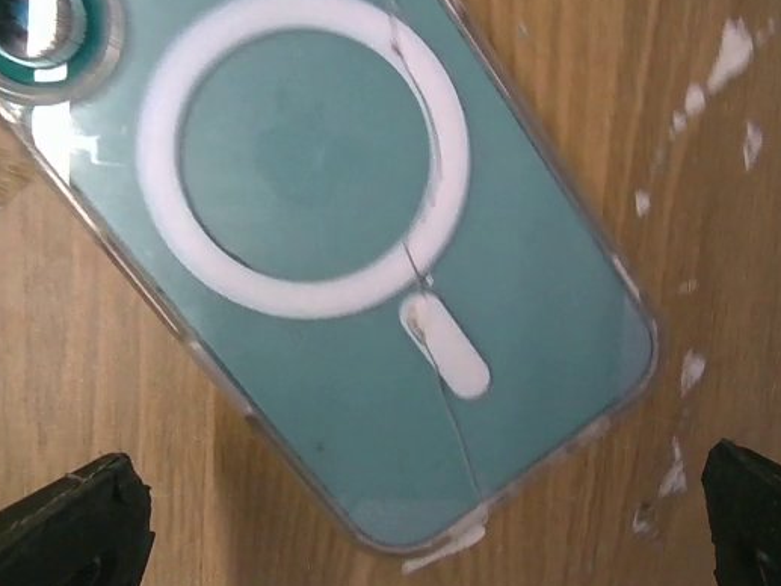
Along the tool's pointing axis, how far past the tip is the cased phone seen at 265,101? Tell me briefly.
4.2 cm.
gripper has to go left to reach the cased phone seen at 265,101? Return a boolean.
true
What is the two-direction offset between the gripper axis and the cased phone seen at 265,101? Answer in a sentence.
Move the gripper 3.0 cm left and 5.3 cm up.
